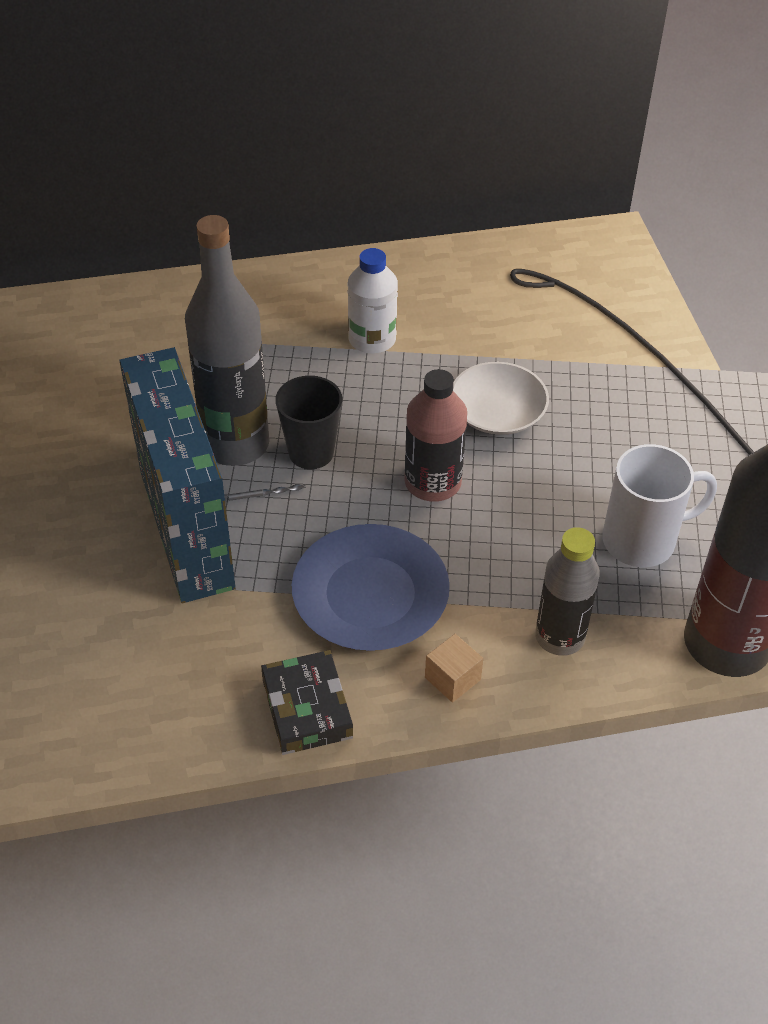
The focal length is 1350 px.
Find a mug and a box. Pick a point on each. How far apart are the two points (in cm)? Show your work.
Mug: at (647, 520), depth: about 135.0 cm
Box: at (179, 474), depth: about 125.3 cm
Gap across the image: about 45.5 cm
Depth gap = 135.0 - 125.3 = 9.7 cm
Distance = sqrt(gap across the image^2 + depth gap^2) = sqrt(45.5^2 + 9.7^2) = 46.5 cm
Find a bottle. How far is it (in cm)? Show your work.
Pixel: (372, 303)
Edges: (348, 300), (396, 300)
Size in pixels = 396 - 348 = 48 px
Real size: about 5.6 cm
Depth = focal length * real size / size in pixels = 1350 * 5.6 / 48 = 157.5 cm
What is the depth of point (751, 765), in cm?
196.8
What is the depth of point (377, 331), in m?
1.585
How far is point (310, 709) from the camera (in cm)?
126.0
